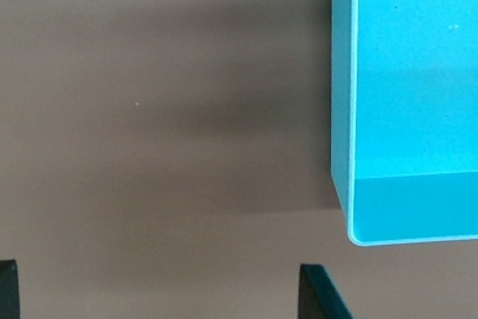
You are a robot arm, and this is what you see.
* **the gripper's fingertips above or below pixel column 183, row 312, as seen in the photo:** above
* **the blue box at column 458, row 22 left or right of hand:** right
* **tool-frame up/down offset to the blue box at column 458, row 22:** 10.0 centimeters up
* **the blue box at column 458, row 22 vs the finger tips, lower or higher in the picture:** higher
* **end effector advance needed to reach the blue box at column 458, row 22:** 28.6 centimeters
